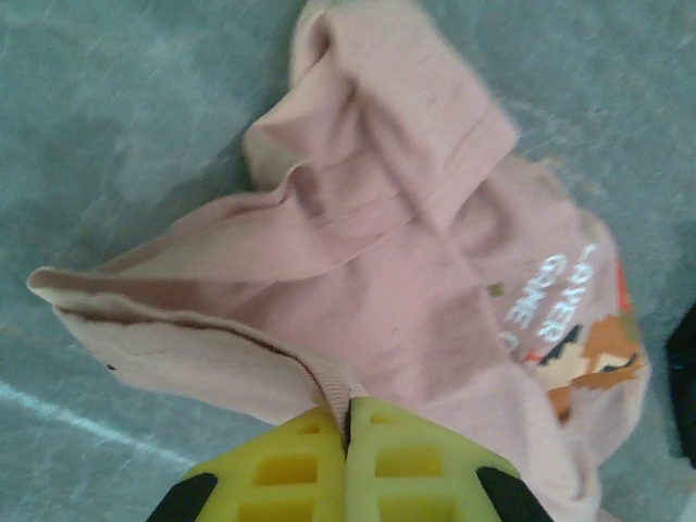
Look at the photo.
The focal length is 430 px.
the surface at (487, 269) or the surface at (81, 388) farther away = surface at (487, 269)
nearest pick (the surface at (642, 33), the surface at (357, 138)) = surface at (357, 138)
d(the surface at (357, 138), the surface at (487, 269)) (millimetres) = 114
further back: the surface at (148, 126) or the surface at (685, 256) = surface at (685, 256)
distance the surface at (642, 33) to the surface at (685, 256) (millimetres) = 248
the surface at (72, 486) camera range (millimetres) = 185
